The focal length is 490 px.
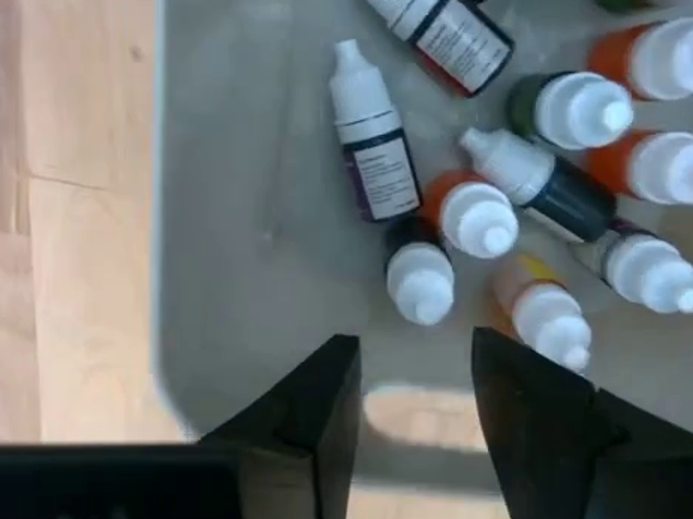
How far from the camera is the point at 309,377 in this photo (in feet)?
0.259

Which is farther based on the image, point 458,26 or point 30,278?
point 30,278

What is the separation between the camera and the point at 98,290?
0.561ft

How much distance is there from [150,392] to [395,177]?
0.426 feet

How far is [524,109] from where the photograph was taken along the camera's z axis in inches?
4.76

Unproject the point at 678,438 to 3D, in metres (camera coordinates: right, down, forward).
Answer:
(0.042, 0.023, 0.058)

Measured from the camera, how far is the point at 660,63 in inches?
3.97

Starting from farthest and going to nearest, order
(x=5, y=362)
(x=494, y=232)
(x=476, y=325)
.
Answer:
1. (x=5, y=362)
2. (x=476, y=325)
3. (x=494, y=232)

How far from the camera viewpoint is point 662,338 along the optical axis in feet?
0.424

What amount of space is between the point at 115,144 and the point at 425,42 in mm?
98

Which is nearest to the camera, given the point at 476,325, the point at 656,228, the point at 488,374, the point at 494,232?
the point at 488,374

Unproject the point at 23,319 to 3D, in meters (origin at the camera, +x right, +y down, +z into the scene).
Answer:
(-0.115, 0.021, 0.176)

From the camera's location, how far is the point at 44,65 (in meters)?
0.143

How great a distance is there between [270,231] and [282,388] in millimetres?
78

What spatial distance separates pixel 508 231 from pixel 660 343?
0.194 ft

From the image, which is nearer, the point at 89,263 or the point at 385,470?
the point at 385,470

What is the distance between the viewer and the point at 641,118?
0.437 feet

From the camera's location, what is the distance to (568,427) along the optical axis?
0.063m

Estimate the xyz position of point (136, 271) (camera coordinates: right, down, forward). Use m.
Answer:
(-0.071, 0.004, 0.168)

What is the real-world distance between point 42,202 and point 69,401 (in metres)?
0.080

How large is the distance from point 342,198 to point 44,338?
123mm

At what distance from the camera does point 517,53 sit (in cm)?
13.2

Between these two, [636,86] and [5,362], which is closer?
[636,86]
